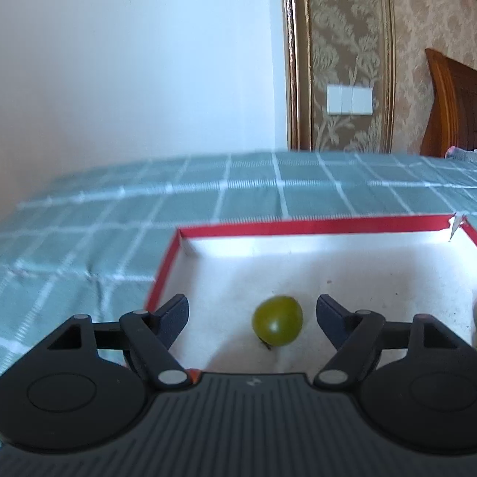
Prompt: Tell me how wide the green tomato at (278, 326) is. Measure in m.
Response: 0.036 m

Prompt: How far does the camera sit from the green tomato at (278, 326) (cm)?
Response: 17.0 cm

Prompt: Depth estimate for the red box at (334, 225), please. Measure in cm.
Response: 26.3 cm

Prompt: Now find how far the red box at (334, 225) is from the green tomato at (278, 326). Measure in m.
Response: 0.132 m

